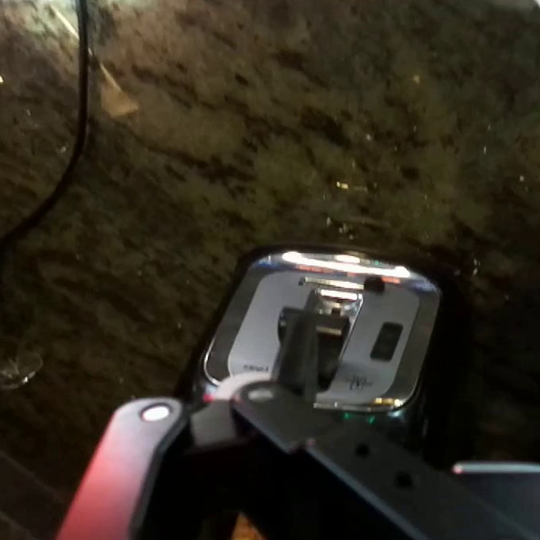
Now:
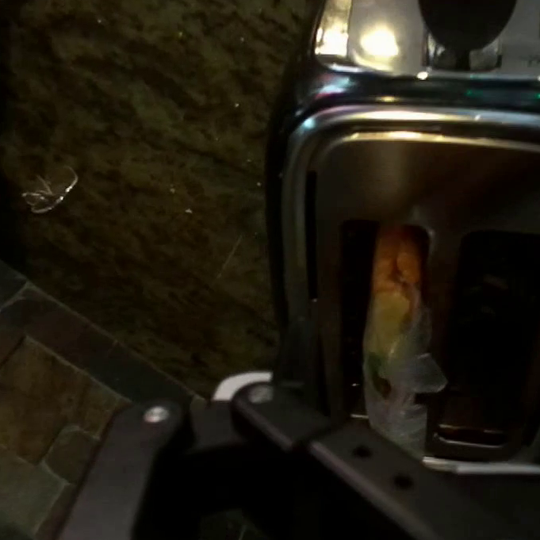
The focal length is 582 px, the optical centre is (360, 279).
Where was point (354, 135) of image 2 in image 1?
hidden
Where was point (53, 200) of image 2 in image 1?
[19, 379]
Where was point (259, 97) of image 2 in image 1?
[197, 320]
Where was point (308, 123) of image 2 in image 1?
hidden
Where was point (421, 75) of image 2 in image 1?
hidden
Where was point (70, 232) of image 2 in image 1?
[30, 403]
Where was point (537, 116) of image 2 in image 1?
hidden
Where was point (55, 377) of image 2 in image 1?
out of view
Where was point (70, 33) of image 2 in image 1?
[53, 262]
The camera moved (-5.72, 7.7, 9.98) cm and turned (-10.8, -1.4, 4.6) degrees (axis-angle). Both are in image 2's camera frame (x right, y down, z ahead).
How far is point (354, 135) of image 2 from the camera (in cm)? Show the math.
In image 1: hidden, so can't triangulate
Depth ≈ 20.6 cm
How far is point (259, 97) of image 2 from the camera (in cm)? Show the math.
In image 1: (197, 320)
Lens distortion: small
Without the rotation = (197, 320) rotated by (10.8, 1.4, -4.6) degrees = (211, 222)
Parallax in y = 222 - 97 = 125 px
Pixels from centre = 222 - 279 = -57 px
Depth = (focal length × move down - pixels from centre × move ahead) / parallax = (582 × 7.7 - (-57) × 9.98) / 125 = (4481.4 - (-568.86)) / 125 = 5050.26 / 125 = 40.4 cm
